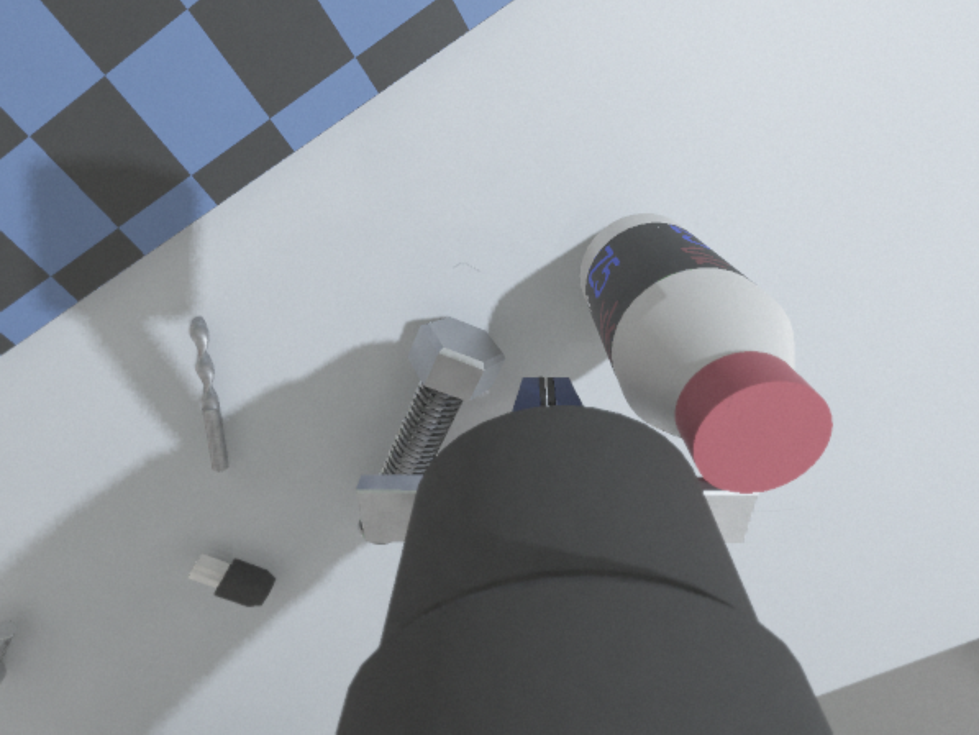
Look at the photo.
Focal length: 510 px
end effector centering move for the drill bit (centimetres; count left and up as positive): [14.1, -2.9]
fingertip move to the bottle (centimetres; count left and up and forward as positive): [-3.4, 3.6, -4.5]
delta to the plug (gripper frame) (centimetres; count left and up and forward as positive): [15.3, -13.3, 2.4]
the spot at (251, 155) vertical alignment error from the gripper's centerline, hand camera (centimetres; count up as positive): 6.8
